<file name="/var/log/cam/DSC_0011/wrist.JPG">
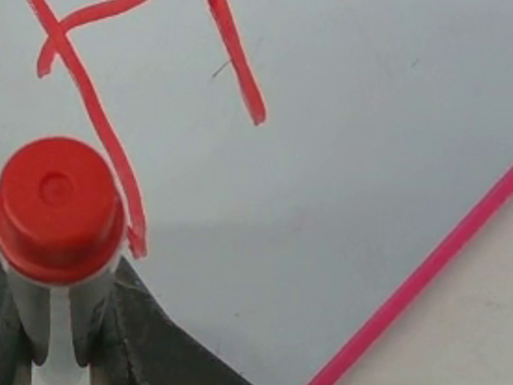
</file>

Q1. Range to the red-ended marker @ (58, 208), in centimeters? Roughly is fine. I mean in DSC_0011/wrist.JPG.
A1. 7

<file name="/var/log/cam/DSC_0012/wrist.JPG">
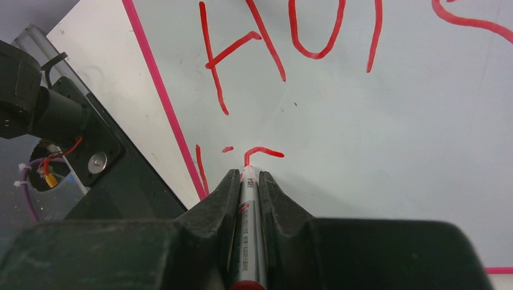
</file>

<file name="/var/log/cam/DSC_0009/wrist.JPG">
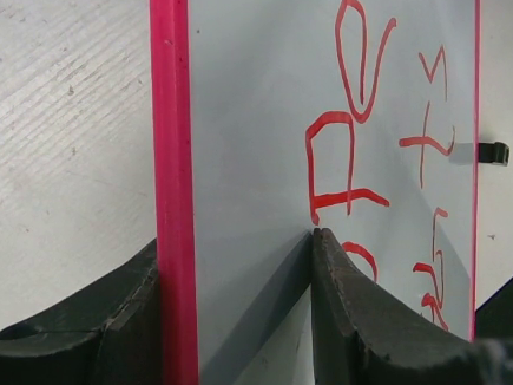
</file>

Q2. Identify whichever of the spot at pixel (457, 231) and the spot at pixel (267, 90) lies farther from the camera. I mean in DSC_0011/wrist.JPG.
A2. spot at pixel (457, 231)

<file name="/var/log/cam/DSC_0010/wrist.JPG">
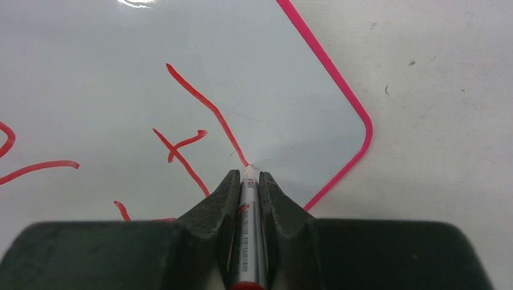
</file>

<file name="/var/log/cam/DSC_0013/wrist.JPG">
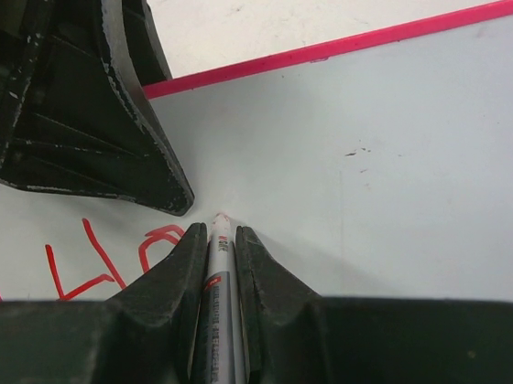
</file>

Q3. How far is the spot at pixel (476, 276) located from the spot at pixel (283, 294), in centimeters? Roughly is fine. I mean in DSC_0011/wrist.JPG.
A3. 6

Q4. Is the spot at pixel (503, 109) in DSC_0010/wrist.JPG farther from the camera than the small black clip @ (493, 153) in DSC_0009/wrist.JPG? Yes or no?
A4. no

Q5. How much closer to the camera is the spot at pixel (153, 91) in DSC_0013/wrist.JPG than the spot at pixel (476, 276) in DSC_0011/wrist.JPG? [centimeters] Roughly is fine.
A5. 7

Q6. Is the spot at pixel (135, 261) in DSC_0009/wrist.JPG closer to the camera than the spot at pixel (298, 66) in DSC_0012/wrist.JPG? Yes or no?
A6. yes

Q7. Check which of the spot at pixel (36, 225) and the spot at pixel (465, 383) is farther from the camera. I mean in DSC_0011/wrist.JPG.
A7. spot at pixel (465, 383)

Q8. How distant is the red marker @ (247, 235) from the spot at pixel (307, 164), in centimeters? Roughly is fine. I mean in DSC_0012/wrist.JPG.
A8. 9

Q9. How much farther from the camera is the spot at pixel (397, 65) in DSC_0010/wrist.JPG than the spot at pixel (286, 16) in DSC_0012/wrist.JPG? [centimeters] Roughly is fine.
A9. 8

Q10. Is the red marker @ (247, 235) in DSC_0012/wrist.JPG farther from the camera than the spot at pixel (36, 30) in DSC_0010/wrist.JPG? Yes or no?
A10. no

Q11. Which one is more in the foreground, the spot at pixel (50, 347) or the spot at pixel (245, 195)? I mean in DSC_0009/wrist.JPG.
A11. spot at pixel (50, 347)

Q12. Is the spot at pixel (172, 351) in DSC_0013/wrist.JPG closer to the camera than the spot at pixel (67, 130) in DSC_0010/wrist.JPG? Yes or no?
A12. yes

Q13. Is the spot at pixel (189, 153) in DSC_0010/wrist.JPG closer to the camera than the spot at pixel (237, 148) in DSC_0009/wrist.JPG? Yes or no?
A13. no

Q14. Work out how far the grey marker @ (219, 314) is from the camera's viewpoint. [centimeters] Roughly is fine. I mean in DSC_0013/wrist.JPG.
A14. 9

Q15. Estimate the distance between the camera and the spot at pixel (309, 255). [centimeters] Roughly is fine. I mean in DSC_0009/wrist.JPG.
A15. 15

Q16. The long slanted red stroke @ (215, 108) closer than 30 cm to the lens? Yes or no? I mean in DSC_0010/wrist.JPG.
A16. yes

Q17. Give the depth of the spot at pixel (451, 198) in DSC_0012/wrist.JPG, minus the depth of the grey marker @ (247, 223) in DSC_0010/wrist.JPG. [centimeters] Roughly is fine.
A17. 6

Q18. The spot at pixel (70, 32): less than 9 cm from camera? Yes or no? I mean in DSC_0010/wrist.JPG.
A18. no

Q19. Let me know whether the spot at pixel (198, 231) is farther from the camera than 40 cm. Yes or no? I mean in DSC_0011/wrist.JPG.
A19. no

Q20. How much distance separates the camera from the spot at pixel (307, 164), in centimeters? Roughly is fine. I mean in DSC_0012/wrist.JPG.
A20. 17

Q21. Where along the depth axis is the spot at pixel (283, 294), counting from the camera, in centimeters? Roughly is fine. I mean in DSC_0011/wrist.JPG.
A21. 20

